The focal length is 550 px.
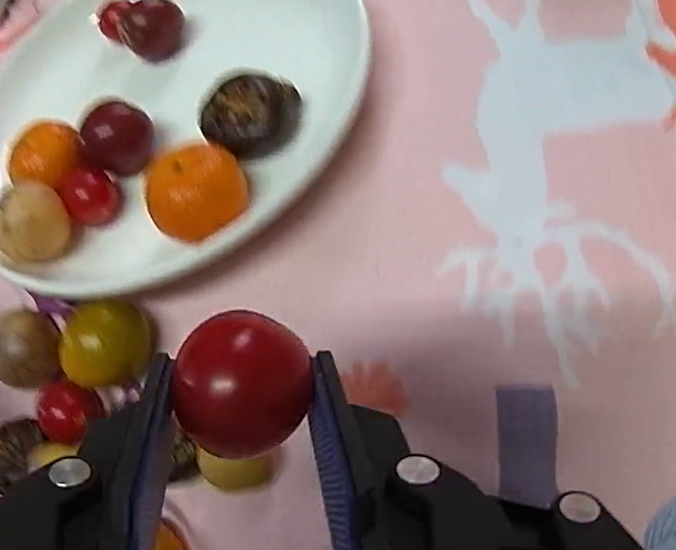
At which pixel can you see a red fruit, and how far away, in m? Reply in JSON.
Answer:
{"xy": [243, 383], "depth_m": 0.107}

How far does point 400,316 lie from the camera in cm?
21.9

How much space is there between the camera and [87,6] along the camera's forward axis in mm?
318

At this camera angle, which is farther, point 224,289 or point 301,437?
point 224,289

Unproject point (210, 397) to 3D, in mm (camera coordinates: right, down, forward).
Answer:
(-25, 25, 106)

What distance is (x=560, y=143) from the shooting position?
0.228 meters

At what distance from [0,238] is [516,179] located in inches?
9.54

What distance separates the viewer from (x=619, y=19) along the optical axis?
24.1cm

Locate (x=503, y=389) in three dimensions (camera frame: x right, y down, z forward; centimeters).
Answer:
(6.4, 4.4, 19.9)

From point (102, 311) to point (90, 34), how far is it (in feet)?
0.738

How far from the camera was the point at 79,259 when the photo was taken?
9.90 inches

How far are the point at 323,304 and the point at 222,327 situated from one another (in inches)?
4.60

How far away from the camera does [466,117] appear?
24.6 centimetres

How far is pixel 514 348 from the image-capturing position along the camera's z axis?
0.669 ft

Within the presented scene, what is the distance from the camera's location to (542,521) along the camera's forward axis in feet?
0.245

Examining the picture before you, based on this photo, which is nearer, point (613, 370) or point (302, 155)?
point (613, 370)

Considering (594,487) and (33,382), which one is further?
(33,382)

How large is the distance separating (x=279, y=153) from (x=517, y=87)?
0.398ft
